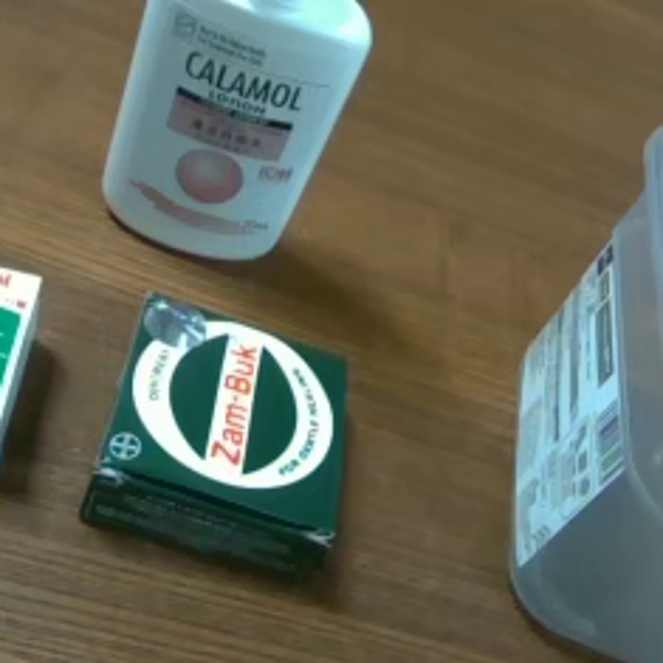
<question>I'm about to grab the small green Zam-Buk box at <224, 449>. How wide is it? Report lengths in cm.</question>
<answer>6.0cm</answer>
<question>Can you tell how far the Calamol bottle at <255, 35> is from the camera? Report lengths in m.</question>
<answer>0.243m</answer>
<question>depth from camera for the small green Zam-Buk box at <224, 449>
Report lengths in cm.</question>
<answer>23.2cm</answer>
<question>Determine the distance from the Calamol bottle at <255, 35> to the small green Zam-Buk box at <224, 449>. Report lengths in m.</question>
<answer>0.110m</answer>
